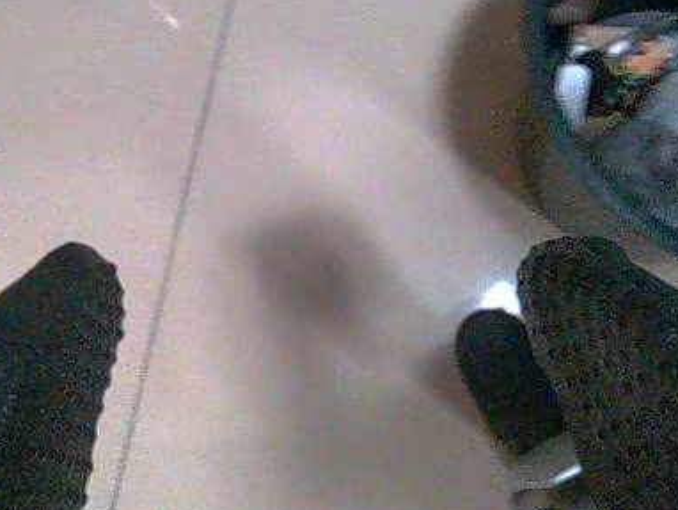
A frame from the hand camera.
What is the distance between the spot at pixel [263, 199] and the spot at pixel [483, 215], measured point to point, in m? 0.185 m
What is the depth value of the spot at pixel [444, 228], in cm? 60.8 cm
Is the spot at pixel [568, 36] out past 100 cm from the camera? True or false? false
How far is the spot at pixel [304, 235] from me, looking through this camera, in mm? 622 mm
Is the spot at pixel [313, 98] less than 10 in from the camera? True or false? false
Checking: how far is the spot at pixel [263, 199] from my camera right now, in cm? 62.5 cm
